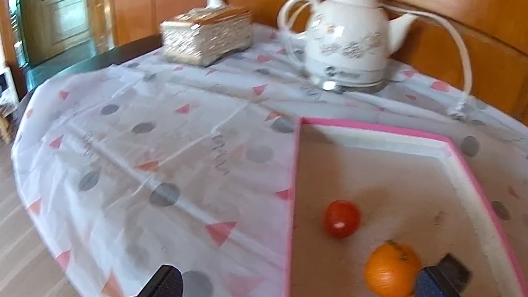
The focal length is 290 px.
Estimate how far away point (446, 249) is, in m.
0.223
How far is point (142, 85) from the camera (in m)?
0.423
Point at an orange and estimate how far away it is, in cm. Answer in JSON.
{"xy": [393, 263], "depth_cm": 17.2}
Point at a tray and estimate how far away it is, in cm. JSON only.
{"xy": [417, 194], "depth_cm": 27.2}
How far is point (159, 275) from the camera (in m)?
0.093
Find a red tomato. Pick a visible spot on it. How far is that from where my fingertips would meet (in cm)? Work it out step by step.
Where the fingertips would meet: pixel (297, 258), depth ~ 13.1 cm
Red tomato: pixel (342, 218), depth ~ 21.4 cm
Forward = object depth - fingertip depth = 21.4 - 13.1 = 8.3 cm
Right of the fingertips ~ 3.4 cm
Down from the fingertips ~ -0.9 cm
Distance = sqrt(forward**2 + right**2 + down**2) = sqrt(8.3**2 + 3.4**2 + (-0.9)**2) = 9.0 cm
